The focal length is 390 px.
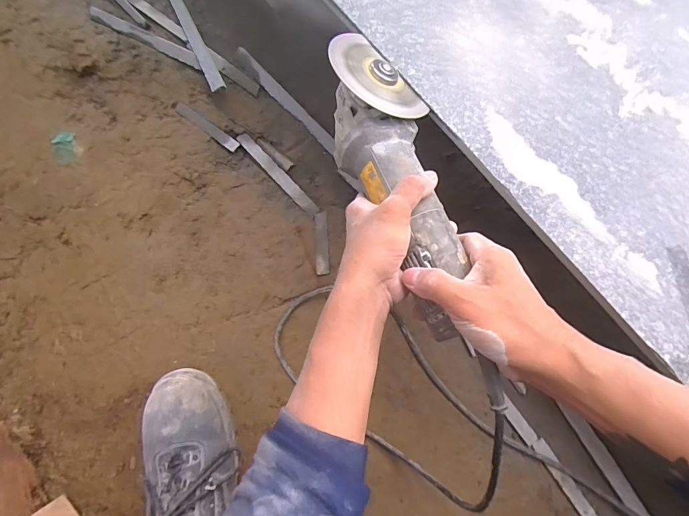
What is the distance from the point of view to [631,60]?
1.197ft

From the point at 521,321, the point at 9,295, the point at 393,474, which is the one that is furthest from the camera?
the point at 9,295

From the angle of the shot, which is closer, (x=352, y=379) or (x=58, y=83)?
(x=352, y=379)

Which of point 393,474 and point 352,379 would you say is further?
point 393,474

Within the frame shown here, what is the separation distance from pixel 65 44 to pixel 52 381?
0.532 metres

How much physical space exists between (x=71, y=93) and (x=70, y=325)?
36.9 cm

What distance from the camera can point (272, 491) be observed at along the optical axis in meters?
0.258

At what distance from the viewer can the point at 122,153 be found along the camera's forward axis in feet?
1.967

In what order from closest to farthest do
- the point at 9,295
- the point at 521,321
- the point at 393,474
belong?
the point at 521,321 < the point at 393,474 < the point at 9,295

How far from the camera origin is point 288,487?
25.7 cm

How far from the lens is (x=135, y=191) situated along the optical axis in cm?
58.7

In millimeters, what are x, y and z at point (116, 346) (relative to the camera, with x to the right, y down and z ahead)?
(-327, 127, 553)

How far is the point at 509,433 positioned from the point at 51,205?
2.428ft

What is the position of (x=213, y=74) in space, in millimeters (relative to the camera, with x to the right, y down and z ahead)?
(-196, -276, 578)

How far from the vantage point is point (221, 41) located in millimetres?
601

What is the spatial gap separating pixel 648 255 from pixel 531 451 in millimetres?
304

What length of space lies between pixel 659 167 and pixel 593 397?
241 millimetres

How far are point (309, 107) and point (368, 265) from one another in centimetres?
37.3

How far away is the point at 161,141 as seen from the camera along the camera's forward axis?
0.605 metres

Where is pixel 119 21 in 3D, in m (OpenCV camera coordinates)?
(-0.366, -0.387, 0.628)

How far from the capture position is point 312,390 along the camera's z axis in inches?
11.10

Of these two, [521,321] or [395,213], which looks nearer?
[521,321]

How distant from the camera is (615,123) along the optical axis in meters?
0.357
